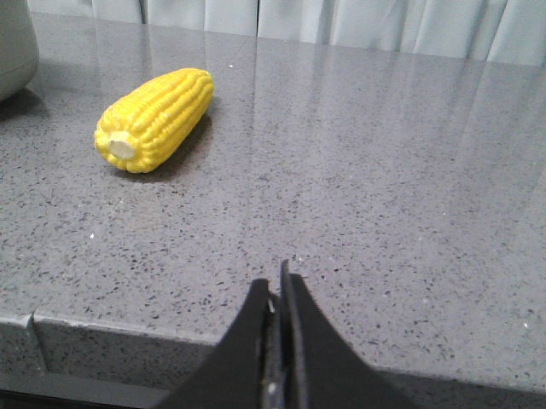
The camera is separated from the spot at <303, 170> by 0.320 m.
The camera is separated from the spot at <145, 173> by 0.297 m.
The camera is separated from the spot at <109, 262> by 0.219 m.
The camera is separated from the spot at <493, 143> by 0.400 m.
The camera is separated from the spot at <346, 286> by 0.218 m.
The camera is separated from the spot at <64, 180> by 0.281 m.
